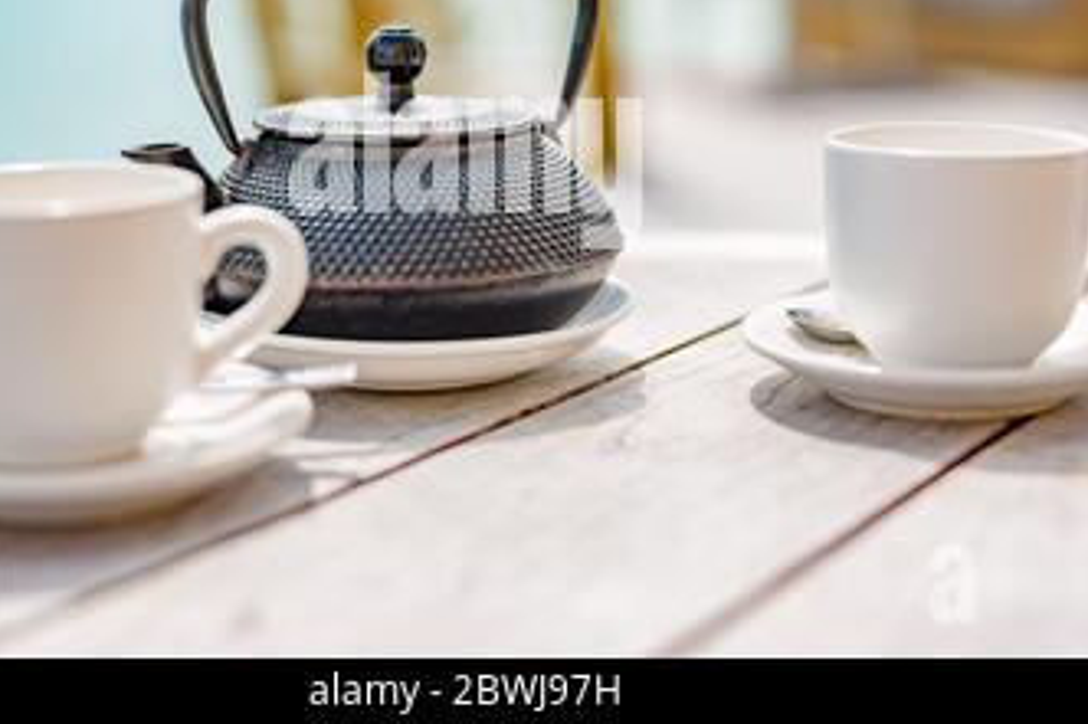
Who's closer to the camera, the white saucer seen at [73, 489] or the black teapot seen at [408, 165]?

The white saucer sits closer.

What's the span of the teapot lid along its longest direction?

It comes to about 3.7 in.

When you look at this photo, can you tell me which of the two, the teapot lid or the white teacup seen at [73, 299], is positioned farther away from the camera that took it?

Farther: the teapot lid

Can you measure the teapot lid seen at [394, 103] to the white teacup seen at [73, 299]?

Estimated: 8.2 in.

